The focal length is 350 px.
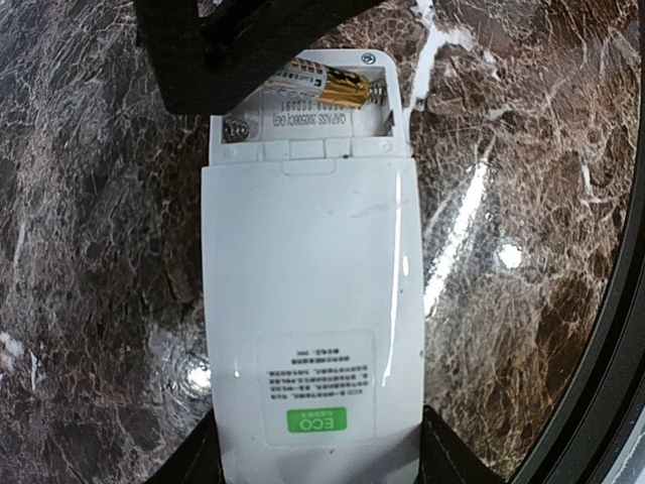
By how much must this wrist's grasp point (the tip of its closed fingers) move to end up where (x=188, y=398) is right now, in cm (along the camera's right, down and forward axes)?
(-4.2, -0.5, 0.4)

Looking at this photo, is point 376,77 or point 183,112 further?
point 376,77

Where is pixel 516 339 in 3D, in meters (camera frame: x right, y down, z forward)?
(0.066, 0.031, 0.096)

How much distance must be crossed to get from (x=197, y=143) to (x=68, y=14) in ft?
0.34

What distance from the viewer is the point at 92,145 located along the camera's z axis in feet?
0.33

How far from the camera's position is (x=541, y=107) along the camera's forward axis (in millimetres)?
99

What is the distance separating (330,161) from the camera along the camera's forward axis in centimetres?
8.2

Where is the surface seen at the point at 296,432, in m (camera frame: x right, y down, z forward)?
(-0.004, 0.047, 0.078)

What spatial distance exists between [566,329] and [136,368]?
5.74 inches

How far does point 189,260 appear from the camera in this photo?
0.323 feet

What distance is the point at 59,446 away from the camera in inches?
3.75

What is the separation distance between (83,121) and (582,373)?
0.20m

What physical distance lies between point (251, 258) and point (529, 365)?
0.314 ft

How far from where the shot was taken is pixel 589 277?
0.10 metres

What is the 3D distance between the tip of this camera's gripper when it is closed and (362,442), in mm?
18

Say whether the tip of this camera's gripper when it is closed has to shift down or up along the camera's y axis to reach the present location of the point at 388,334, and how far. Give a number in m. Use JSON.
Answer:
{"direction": "up", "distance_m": 0.032}

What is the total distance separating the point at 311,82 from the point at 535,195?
80 millimetres

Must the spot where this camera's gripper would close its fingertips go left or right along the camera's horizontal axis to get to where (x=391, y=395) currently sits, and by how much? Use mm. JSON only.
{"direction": "right", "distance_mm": 17}

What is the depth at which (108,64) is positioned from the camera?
0.335 ft

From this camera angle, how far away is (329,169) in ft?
0.27

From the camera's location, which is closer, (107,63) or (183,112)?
(183,112)

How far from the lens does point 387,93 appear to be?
8.7cm

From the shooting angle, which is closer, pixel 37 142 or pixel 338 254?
pixel 338 254

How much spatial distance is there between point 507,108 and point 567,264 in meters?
0.06

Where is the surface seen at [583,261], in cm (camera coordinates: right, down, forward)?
(9.5, 0.6, 9.7)
